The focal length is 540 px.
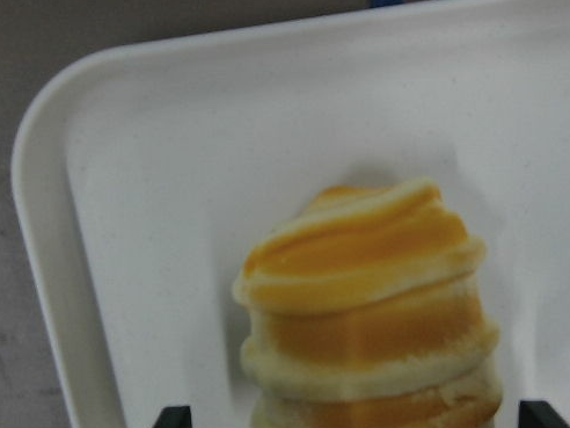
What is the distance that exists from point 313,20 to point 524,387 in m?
0.128

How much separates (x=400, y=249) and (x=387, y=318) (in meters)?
0.016

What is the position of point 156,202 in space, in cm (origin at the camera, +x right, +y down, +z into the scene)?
(-3.6, -0.3, 15.5)

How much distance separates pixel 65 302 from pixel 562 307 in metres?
0.147

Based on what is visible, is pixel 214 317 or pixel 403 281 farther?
pixel 214 317

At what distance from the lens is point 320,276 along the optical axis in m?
0.124

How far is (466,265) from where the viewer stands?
0.128 m

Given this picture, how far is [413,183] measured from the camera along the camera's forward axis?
0.436ft

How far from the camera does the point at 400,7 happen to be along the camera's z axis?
14.0cm

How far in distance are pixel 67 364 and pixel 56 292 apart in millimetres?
20

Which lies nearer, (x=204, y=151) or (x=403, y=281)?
(x=403, y=281)

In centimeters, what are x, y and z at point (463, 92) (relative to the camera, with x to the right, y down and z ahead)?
(5.1, -3.5, 15.1)

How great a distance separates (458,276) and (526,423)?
4.5cm

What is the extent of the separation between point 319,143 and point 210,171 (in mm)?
32

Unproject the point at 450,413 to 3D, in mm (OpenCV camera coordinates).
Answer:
(39, 47, 125)

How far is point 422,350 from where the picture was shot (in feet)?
0.402

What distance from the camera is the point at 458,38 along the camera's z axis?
0.148m

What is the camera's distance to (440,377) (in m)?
0.123

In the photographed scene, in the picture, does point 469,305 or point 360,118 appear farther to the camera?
point 360,118

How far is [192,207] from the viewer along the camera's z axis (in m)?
0.155

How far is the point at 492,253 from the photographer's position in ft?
0.522
